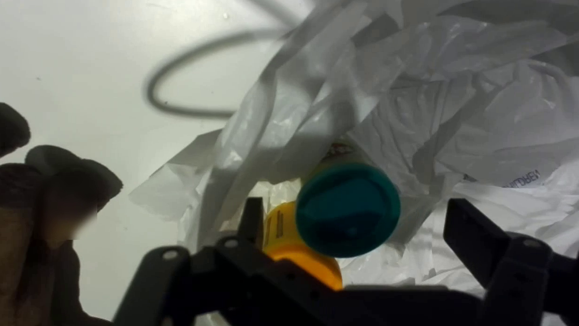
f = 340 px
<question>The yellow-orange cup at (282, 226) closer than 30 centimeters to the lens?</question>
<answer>Yes</answer>
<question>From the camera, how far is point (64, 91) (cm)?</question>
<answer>19.0 centimeters</answer>
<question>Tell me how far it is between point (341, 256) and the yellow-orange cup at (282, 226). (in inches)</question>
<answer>1.7 inches</answer>
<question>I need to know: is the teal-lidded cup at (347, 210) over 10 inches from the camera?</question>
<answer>No</answer>
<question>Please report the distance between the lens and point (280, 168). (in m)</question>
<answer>0.166 meters</answer>
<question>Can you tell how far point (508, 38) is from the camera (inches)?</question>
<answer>6.6 inches</answer>
